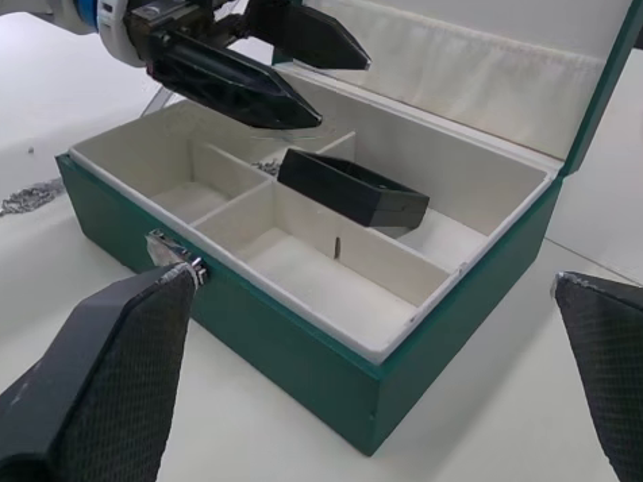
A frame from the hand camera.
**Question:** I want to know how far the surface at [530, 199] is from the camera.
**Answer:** 26.0 centimetres

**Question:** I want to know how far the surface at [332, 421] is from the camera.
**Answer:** 22.7 centimetres

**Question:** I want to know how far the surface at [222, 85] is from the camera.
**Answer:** 22.6 centimetres

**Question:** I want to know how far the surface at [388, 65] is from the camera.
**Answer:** 35.0 centimetres

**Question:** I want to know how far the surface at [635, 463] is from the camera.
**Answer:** 7.5 centimetres

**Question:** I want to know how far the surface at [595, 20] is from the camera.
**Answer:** 26.8 centimetres

